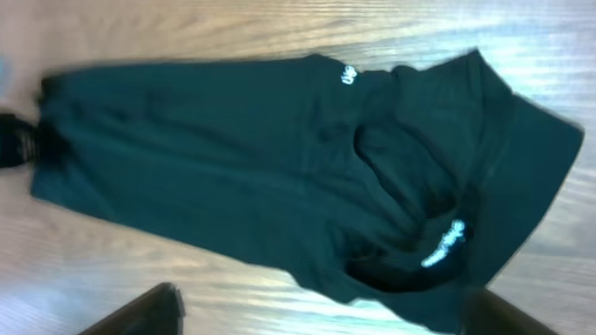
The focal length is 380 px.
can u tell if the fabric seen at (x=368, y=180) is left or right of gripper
right
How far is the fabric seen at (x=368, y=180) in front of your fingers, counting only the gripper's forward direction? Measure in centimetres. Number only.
26.5
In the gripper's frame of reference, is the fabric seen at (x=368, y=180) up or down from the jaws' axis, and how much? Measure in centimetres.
down by 9.9
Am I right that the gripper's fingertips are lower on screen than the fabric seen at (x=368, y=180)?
yes
